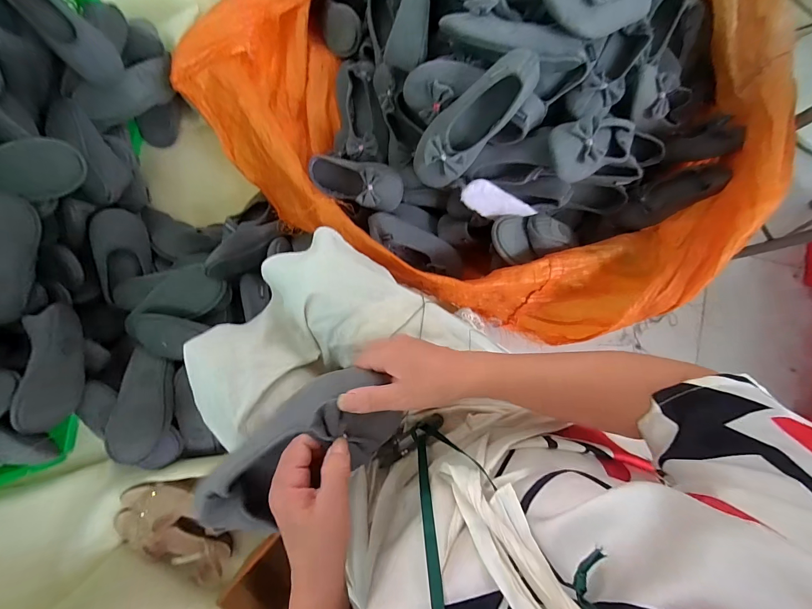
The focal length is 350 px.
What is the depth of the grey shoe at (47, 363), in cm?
65.4
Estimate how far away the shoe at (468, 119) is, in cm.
57.4
